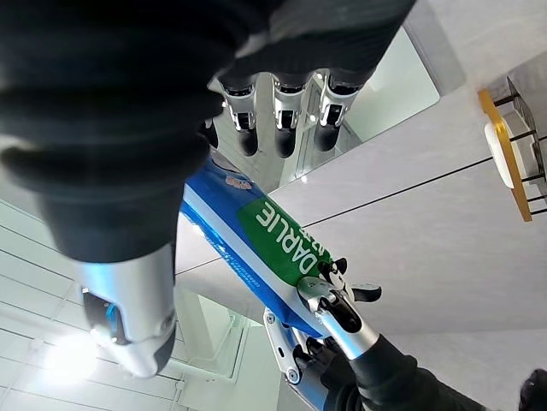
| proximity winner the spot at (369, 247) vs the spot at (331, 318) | The spot at (331, 318) |
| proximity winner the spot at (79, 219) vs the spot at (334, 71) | The spot at (79, 219) |
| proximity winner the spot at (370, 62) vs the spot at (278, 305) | The spot at (370, 62) |
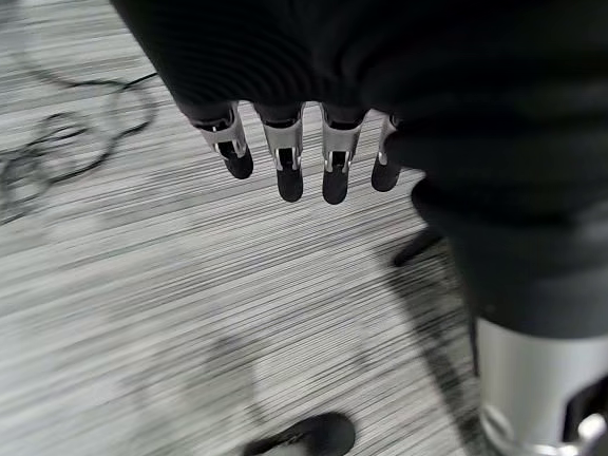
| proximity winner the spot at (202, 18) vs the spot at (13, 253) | The spot at (202, 18) |
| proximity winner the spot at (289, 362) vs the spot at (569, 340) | The spot at (569, 340) |
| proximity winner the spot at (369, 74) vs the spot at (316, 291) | The spot at (369, 74) |
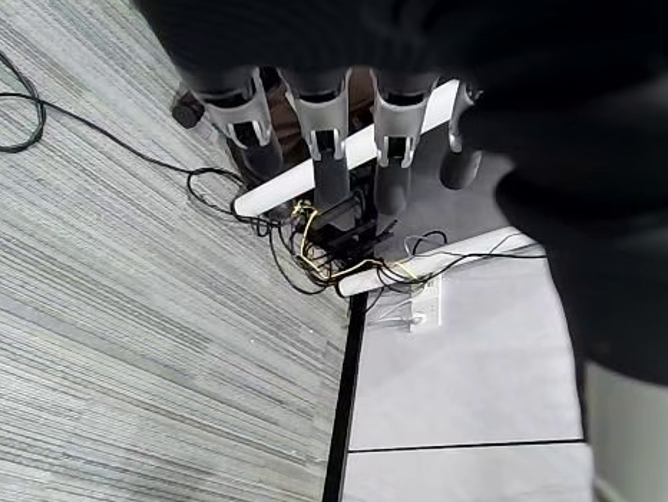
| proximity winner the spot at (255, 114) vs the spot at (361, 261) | The spot at (255, 114) |
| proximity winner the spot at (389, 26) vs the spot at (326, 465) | The spot at (389, 26) |
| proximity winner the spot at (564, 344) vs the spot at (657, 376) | The spot at (657, 376) |
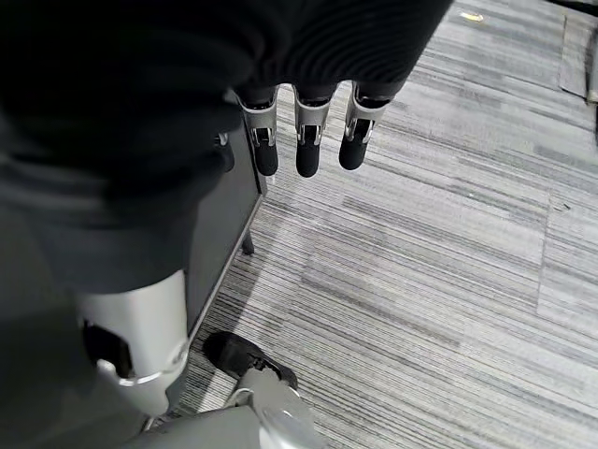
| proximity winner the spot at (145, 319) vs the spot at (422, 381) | The spot at (145, 319) |
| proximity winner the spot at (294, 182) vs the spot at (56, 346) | The spot at (56, 346) |
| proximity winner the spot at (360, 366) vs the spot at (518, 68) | The spot at (360, 366) |
